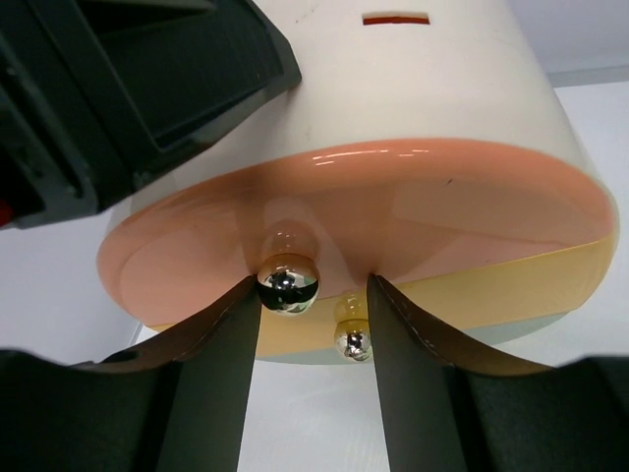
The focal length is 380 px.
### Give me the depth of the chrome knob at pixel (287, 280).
approx. 13.2 centimeters

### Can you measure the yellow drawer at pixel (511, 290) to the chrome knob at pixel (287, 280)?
approx. 9.3 centimeters

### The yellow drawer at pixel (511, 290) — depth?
approx. 15.5 centimeters

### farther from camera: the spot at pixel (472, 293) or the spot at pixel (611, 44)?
the spot at pixel (611, 44)

